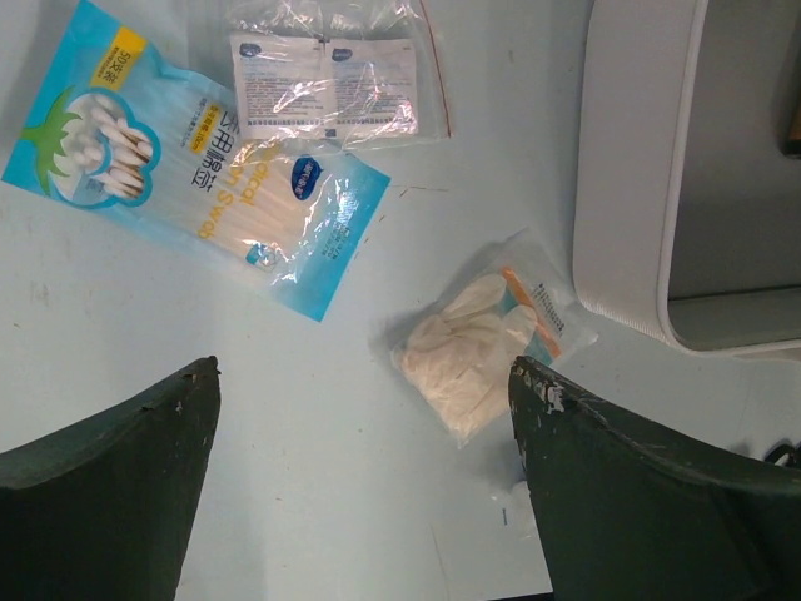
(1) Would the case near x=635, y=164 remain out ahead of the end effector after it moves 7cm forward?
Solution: Yes
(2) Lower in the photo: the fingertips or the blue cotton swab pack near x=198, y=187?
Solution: The fingertips
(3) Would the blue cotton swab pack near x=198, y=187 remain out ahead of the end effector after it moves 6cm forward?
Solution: Yes
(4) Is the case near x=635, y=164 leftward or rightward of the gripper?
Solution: right
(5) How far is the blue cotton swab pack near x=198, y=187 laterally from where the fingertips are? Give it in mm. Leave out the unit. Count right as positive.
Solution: -86
